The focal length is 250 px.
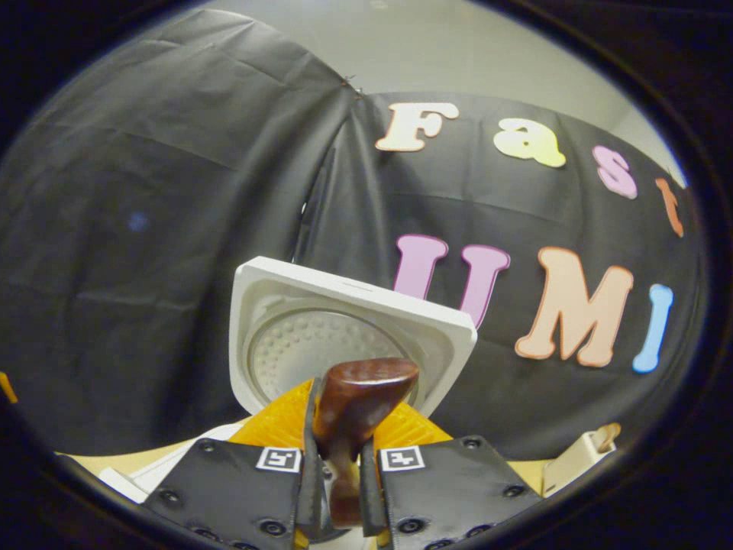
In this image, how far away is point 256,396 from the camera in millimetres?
215

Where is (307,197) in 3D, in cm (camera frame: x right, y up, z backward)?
(-18.1, 27.8, -71.8)

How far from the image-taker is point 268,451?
5.8cm

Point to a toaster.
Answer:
(579, 454)

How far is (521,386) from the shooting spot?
48.3 cm

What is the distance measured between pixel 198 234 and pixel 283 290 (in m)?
0.584

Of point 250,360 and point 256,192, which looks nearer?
point 250,360

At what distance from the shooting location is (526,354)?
0.498 m

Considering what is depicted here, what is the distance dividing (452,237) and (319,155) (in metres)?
0.534

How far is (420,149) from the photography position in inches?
27.59

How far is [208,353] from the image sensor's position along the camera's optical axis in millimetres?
592

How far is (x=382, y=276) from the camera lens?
70.9 cm

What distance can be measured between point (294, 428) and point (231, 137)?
844mm

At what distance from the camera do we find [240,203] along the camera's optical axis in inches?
25.04

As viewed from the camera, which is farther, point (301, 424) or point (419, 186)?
point (419, 186)

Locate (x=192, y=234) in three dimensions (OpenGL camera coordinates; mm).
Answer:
(-500, 140, -569)

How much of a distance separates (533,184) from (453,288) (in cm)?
44.3
